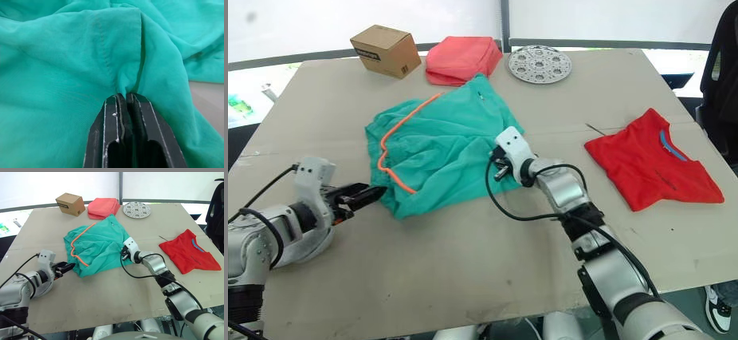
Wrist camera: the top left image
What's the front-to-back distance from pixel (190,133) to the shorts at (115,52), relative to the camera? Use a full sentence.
Relative to the camera, the shorts at (115,52) is deeper than pixel (190,133) by 2.3 cm.
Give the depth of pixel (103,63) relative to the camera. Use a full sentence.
The z-distance from the camera to pixel (103,63) is 9.8 cm.
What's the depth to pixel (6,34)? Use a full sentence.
Measured from the camera, pixel (6,34) is 9.2 cm away.
